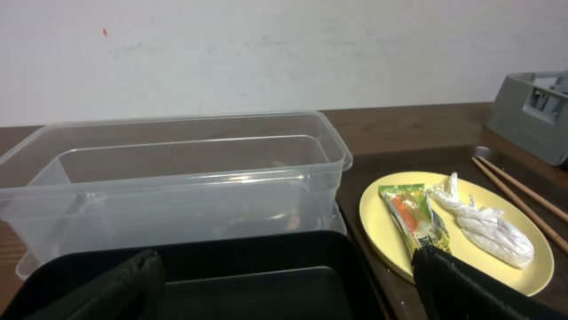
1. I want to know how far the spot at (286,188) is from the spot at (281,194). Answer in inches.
0.3 inches.
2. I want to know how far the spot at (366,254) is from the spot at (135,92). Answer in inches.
19.6 inches.
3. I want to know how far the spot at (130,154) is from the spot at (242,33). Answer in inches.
12.0 inches.
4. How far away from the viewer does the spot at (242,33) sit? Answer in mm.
523 millimeters.
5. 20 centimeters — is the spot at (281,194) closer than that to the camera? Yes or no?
No.
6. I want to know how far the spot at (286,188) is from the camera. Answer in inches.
10.1 inches.
